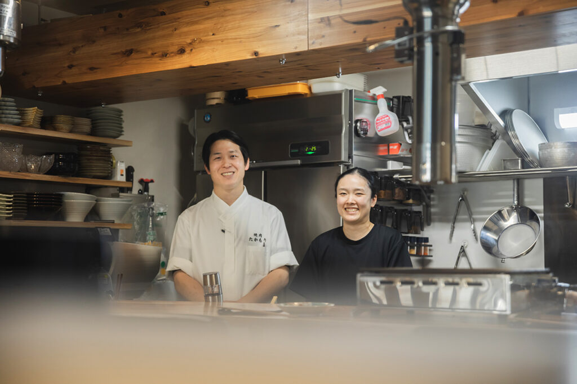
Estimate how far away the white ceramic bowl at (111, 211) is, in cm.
386.1
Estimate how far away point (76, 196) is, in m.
3.602
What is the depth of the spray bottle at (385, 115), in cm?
376.6
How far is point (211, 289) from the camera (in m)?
1.865
